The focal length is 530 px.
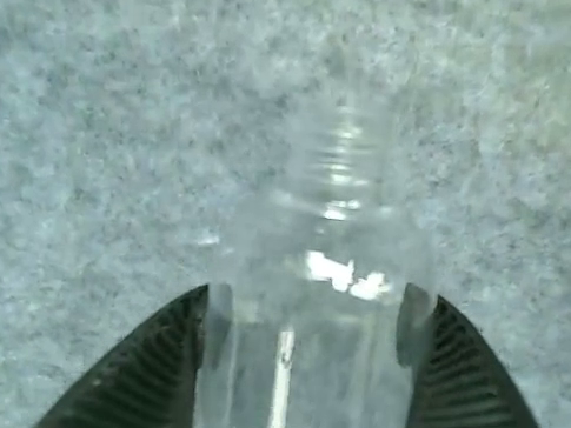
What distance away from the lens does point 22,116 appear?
0.419 feet

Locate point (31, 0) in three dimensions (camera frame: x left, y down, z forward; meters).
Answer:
(0.058, -0.049, 0.121)

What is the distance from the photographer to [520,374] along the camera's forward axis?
148mm

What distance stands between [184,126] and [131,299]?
0.049 meters

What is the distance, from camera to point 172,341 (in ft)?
0.342

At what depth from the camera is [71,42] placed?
123mm

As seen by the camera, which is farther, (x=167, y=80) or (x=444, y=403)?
(x=167, y=80)

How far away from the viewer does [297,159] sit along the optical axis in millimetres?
129

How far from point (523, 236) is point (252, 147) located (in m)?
0.073

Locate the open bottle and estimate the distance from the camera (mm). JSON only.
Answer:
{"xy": [338, 213], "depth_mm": 124}

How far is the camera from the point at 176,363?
3.93 inches

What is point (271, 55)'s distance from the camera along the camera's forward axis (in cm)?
12.4

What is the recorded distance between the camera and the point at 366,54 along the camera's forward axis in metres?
0.124

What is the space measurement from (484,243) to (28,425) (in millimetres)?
135

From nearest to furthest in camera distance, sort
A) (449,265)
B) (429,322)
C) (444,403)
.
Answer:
(444,403) < (429,322) < (449,265)

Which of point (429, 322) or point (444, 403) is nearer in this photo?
point (444, 403)

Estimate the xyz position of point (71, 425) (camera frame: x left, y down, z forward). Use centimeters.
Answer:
(3.2, 3.2, 8.2)

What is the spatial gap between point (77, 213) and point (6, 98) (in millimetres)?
32
